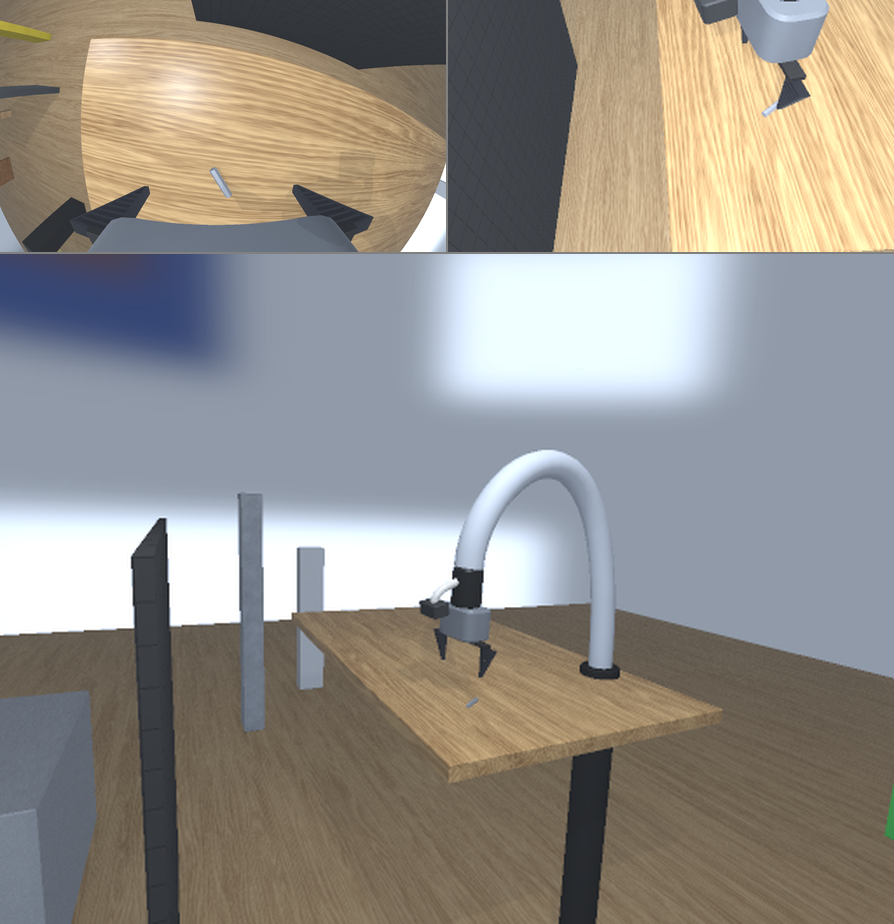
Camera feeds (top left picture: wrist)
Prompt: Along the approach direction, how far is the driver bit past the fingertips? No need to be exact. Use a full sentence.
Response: The gripper's remaining advance to be level with the driver bit is 3 in.

